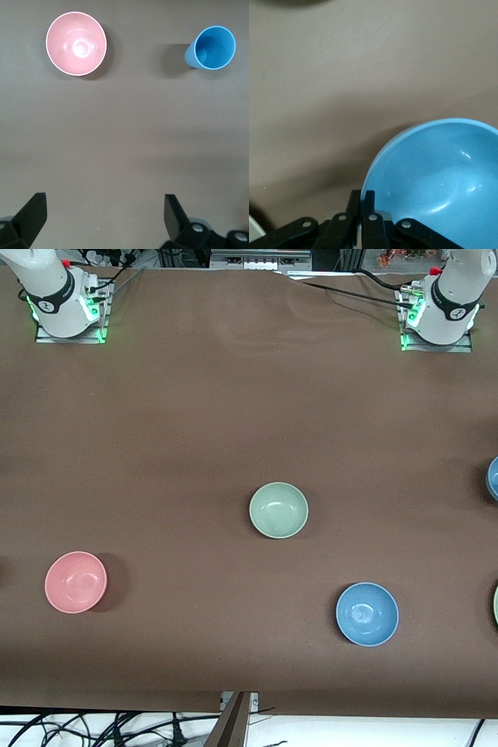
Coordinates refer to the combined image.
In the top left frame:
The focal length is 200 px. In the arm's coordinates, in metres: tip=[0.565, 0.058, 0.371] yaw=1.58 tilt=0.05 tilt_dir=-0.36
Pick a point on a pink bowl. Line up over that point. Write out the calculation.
Pink bowl: at (76, 43)
Going straight down, the gripper lands at: (117, 125)
Offset right in the image ≈ -0.095 m
Offset up in the image ≈ 0.203 m
Image right, in the arm's axes = (cos(yaw), sin(yaw)) = (cos(1.58), sin(1.58)) = (-0.009, 1.000)
Image up, in the arm's axes = (-sin(yaw), cos(yaw)) = (-1.000, -0.009)
Move = offset right × image right + offset up × image up = -0.095 × (-0.009, 1.000) + 0.203 × (-1.000, -0.009) = (-0.202, -0.097) m
New position = tip + move = (0.565, 0.058) + (-0.202, -0.097) = (0.363, -0.039) m
Distance to move = √((-0.202)² + (-0.097)²) = 0.224 m
Lined up already (within 0.02 m)? 0.224 ≥ 0.02, so no
